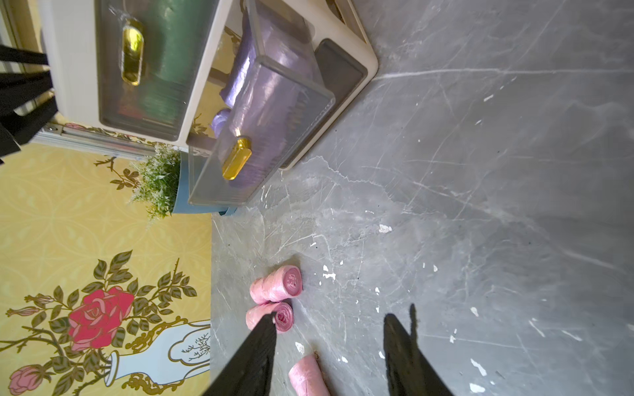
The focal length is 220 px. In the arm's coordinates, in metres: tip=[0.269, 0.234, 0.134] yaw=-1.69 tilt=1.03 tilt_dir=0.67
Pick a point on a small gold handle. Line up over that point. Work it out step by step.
Small gold handle: at (241, 151)
Going straight down, the gripper lands at: (449, 289)
Offset right in the image ~ -0.103 m
Offset up in the image ~ 0.103 m
Image right, in the arm's axes = (cos(yaw), sin(yaw)) = (cos(-1.69), sin(-1.69)) = (-0.119, -0.993)
Image up, in the arm's axes = (-sin(yaw), cos(yaw)) = (0.993, -0.119)
Move = offset right * image right + offset up * image up = -0.103 * (-0.119, -0.993) + 0.103 * (0.993, -0.119) = (0.115, 0.090) m
Target = tip + move = (0.269, 0.234) + (0.115, 0.090) = (0.384, 0.324) m
Distance to move = sqrt(0.115**2 + 0.090**2) = 0.146 m
Lined up before moving (within 0.02 m)? 0.146 >= 0.02, so no
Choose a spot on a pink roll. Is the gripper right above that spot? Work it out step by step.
Pink roll: at (276, 287)
Going straight down, the gripper lands at: (449, 289)
Offset right in the image ~ -0.209 m
Offset up in the image ~ -0.023 m
Image right, in the arm's axes = (cos(yaw), sin(yaw)) = (cos(-1.69), sin(-1.69)) = (-0.119, -0.993)
Image up, in the arm's axes = (-sin(yaw), cos(yaw)) = (0.993, -0.119)
Move = offset right * image right + offset up * image up = -0.209 * (-0.119, -0.993) + (-0.023) * (0.993, -0.119) = (0.002, 0.210) m
Target = tip + move = (0.269, 0.234) + (0.002, 0.210) = (0.271, 0.444) m
Distance to move = sqrt(0.002**2 + 0.210**2) = 0.210 m
Lined up (within 0.02 m)? 0.210 >= 0.02, so no
